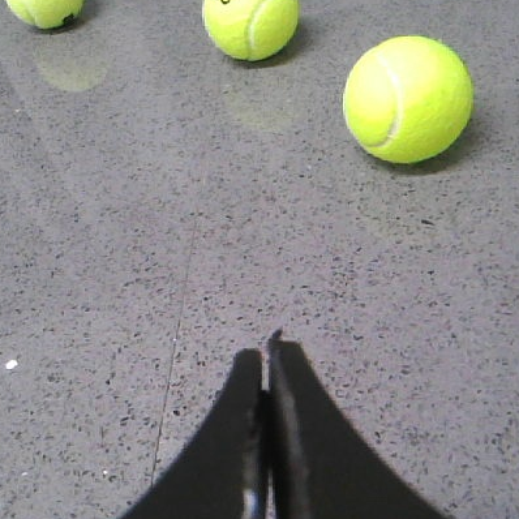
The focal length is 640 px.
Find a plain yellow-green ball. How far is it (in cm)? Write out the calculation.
Location: (408, 93)
Edges: (343, 99), (472, 99)
Size in pixels = 472 - 343 = 129 px
True size ≈ 6.6 cm
Distance from the camera = focal length × true size / size in pixels = 640 × 6.6 / 129 = 32.7 cm
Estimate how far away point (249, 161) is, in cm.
38.7
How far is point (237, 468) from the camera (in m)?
0.075
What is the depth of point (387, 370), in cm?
26.8
